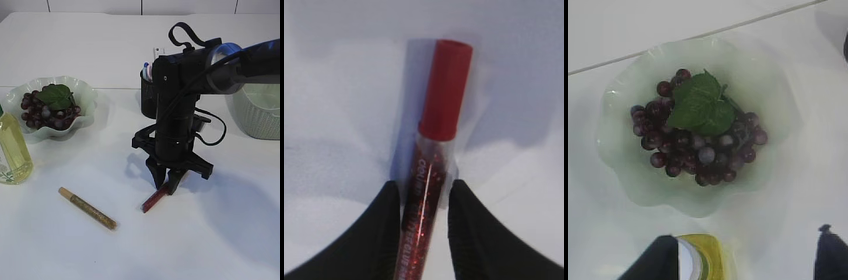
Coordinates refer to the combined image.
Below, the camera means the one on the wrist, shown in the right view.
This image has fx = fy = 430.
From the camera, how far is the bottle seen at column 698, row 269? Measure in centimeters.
Maybe 29.7 centimeters.

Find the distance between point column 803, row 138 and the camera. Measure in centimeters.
About 52.6 centimeters.

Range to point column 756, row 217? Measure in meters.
Around 0.500 meters.

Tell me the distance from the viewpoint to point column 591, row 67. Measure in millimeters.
608 millimeters.

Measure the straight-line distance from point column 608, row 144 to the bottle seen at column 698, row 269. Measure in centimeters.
Around 26.5 centimeters, point to point.

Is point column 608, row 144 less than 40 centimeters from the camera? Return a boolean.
False

